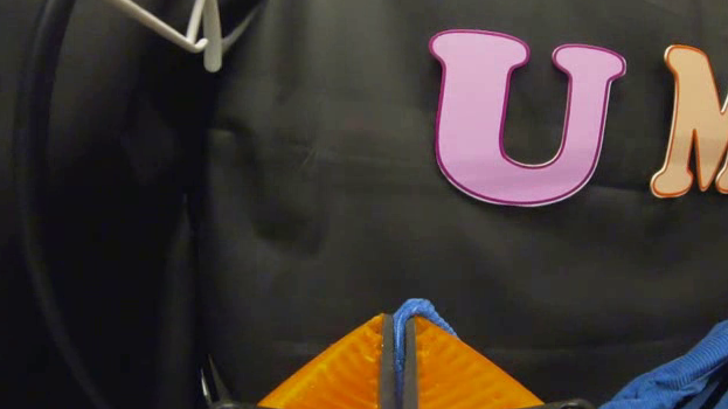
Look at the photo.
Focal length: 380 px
Q1. Which is nearest the camera out of the point at (103, 219) and the point at (340, 395)?
A: the point at (103, 219)
B: the point at (340, 395)
A1. B

Q2. Give me the depth of the point at (598, 163).
A: 80 centimeters
B: 48 centimeters
C: 28 centimeters
D: 134 centimeters
A2. B

Q3. The point at (570, 160) is how far from the camera?
A: 17 centimeters
B: 81 centimeters
C: 29 centimeters
D: 48 centimeters
A3. D

Q4. Tell me how far into the scene the point at (611, 191) sits, measured from the camera.
A: 48 centimeters
B: 23 centimeters
A4. A

Q5. Has the point at (300, 153) got more than 90 centimeters of space between it and the camera?
A: No
B: Yes
A5. A

Q6. What is the distance between the camera and the point at (554, 302)?
A: 52 centimeters
B: 112 centimeters
C: 35 centimeters
D: 76 centimeters
A6. A

Q7. What's the as-the-crow-flies distance from the point at (611, 191) to the point at (340, 395)?
A: 55 centimeters
B: 114 centimeters
C: 26 centimeters
D: 13 centimeters
A7. A

Q8. Estimate the true distance between the point at (570, 160) and the point at (300, 153).
A: 22 centimeters
B: 71 centimeters
C: 12 centimeters
D: 39 centimeters
A8. D

